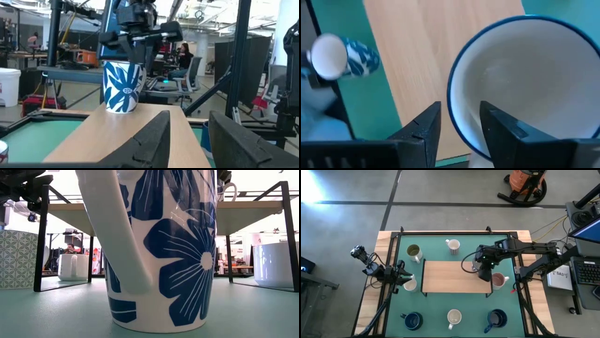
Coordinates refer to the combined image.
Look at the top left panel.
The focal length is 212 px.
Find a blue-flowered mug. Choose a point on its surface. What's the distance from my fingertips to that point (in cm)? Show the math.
Where the fingertips would meet: at (190, 119), depth ≈ 11.0 cm
Blue-flowered mug: at (121, 85), depth ≈ 42.5 cm
Forward = object depth - fingertip depth = 42.5 - 11.0 = 31.5 cm
Right of the fingertips ≈ -11.0 cm
Down from the fingertips ≈ -1.2 cm
Straight-line distance = √(forward² + right² + down²) = √(31.5² + (-11.0)² + (-1.2)²) = 33.4 cm
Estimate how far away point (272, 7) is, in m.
4.177
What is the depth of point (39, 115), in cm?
76.2
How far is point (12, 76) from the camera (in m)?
2.823
